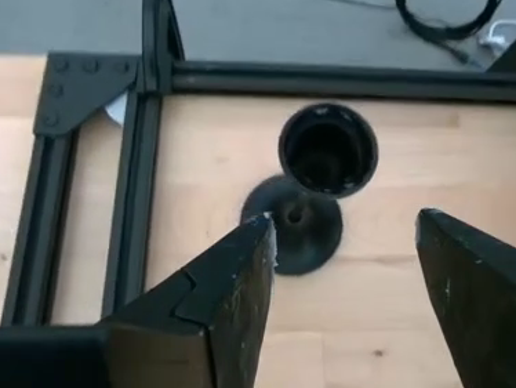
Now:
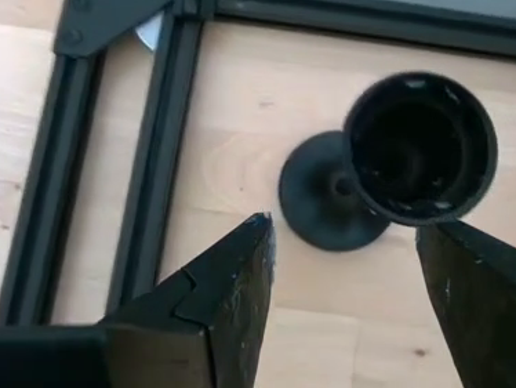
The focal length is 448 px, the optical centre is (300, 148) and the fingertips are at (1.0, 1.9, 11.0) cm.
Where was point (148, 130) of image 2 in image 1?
[122, 192]
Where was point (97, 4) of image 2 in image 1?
[69, 91]
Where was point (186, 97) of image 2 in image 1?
[153, 161]
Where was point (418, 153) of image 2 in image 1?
[334, 161]
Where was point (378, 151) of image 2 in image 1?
[306, 161]
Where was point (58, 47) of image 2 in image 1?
[38, 129]
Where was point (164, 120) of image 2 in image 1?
[136, 182]
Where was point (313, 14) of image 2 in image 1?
[254, 82]
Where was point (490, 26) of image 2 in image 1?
[397, 76]
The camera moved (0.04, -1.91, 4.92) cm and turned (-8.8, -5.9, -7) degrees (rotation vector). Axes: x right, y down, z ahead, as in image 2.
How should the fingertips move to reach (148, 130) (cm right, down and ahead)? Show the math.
Match in image 1: (122, 192)
Lens distortion: small
Without the rotation = (122, 192) rotated by (8.8, 5.9, 7) degrees = (174, 104)
Shift in x = 174 - 148 = 26 px
Pixels from centre = 174 - 300 = -126 px
Depth = (focal length · move right - pixels from centre · move ahead) / shift = (448 · 0.04 - (-126) · 4.92) / 26 = (17.92 - (-619.92)) / 26 = 637.84 / 26 = 24.5 cm
Right of the camera = (x - centre x) · depth / focal length = (148 - 300) · 24.5 / 448 = -8.3 cm
Down from the camera = (y - centre y) · depth / focal length = (130 - 148) · 24.5 / 448 = -1.0 cm
From the fingertips = (right, down, depth) - fingertips = (-8.3, -1.0, 24.5) - (1.0, 1.9, 11.0) = (-9.3, -2.9, 13.5) cm
Between the fingers? no
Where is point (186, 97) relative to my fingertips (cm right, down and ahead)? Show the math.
Match in image 1: (153, 161)
Lens distortion: small
Without the rotation = (153, 161) rotated by (8.8, 5.9, 7) degrees = (205, 78)
Shift in x = 205 - 186 = 19 px
Pixels from centre = 205 - 300 = -95 px
Depth = (focal length · move right - pixels from centre · move ahead) / shift = (448 · 0.04 - (-95) · 4.92) / 19 = (17.92 - (-467.4)) / 19 = 485.32 / 19 = 25.5 cm
Right of the camera = (x - centre x) · depth / focal length = (186 - 300) · 25.5 / 448 = -6.5 cm
Down from the camera = (y - centre y) · depth / focal length = (97 - 148) · 25.5 / 448 = -2.9 cm
From the fingertips = (right, down, depth) - fingertips = (-6.5, -2.9, 25.5) - (1.0, 1.9, 11.0) = (-7.5, -4.8, 14.5) cm
Between the fingers? no
